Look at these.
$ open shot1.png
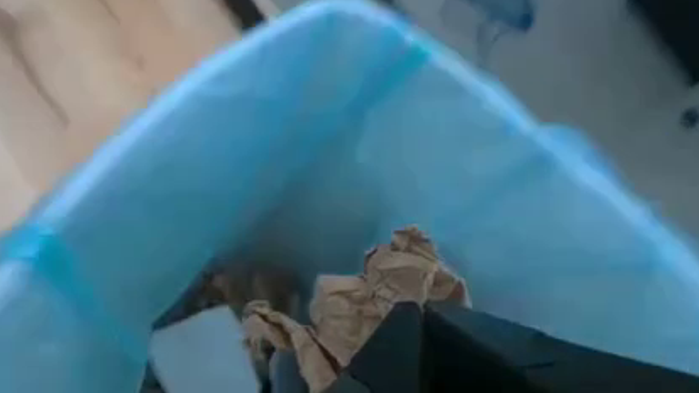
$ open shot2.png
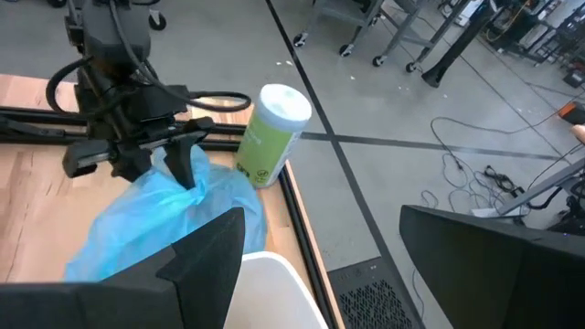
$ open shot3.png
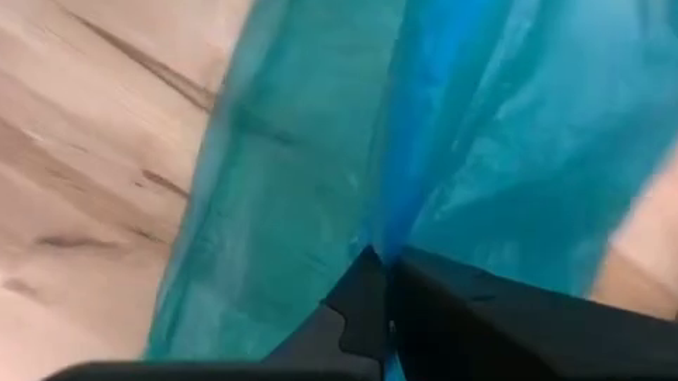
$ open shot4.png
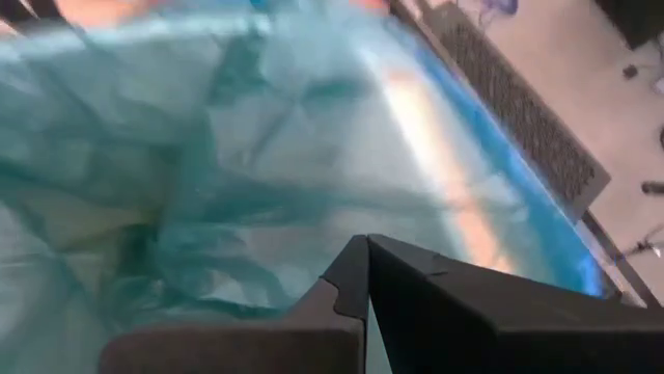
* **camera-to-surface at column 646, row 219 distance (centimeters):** 157.7
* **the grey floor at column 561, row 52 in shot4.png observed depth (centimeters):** 178.8
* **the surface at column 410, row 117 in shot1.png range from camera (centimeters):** 21.5
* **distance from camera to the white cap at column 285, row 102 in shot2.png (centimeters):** 55.2
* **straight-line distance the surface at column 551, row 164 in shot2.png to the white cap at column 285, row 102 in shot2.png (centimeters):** 412.6
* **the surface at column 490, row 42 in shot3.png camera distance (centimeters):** 20.9
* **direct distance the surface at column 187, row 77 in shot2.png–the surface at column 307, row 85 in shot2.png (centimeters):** 98.6
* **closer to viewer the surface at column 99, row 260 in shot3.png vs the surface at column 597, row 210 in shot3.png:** surface at column 99, row 260 in shot3.png
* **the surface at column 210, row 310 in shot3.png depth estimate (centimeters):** 20.3
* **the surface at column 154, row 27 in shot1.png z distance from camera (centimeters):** 50.0
